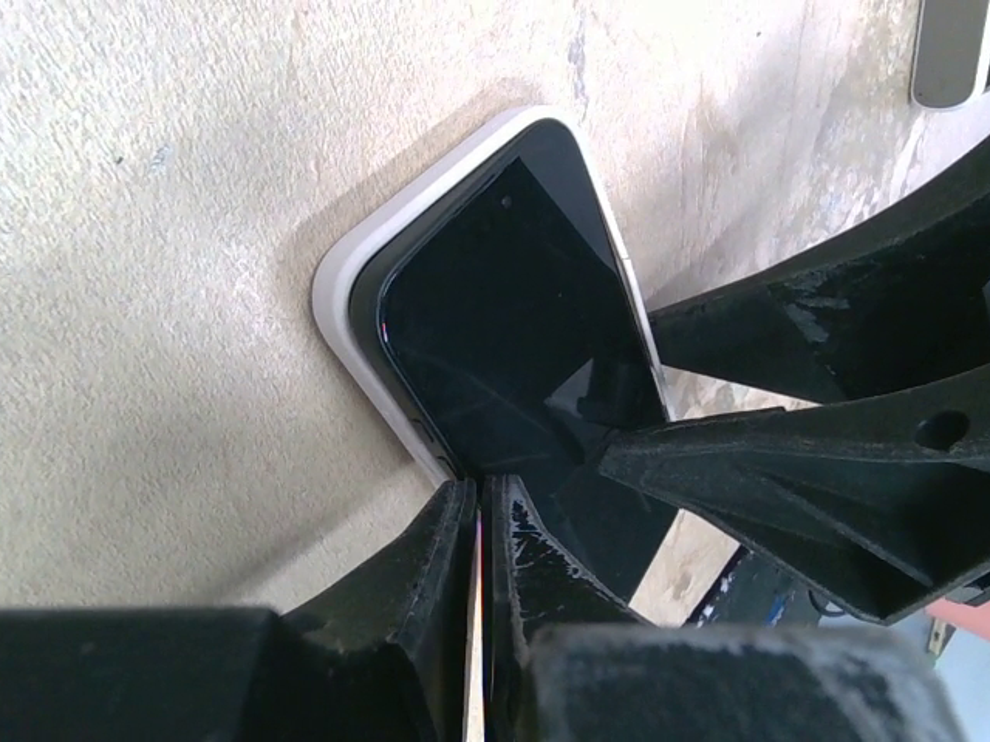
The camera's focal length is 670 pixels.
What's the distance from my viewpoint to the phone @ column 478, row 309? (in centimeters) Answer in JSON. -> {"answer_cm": 14.2}
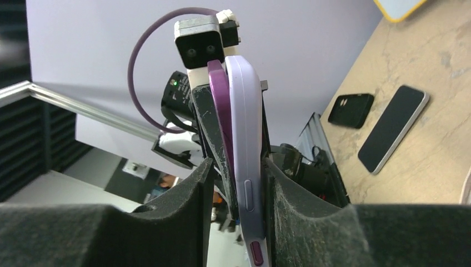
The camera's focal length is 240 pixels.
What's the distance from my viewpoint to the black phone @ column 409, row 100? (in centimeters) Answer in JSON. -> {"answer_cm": 36.5}
